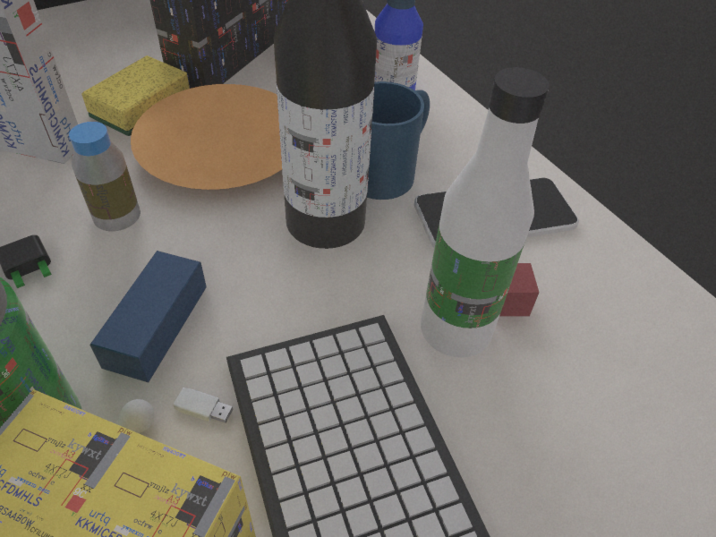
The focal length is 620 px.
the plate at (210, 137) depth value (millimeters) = 668
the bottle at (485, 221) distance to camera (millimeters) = 392
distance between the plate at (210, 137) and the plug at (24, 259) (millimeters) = 229
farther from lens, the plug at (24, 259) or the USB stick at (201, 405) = plug
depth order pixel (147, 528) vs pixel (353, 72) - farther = pixel (353, 72)
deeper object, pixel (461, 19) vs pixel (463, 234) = pixel (461, 19)
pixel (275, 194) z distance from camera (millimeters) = 618
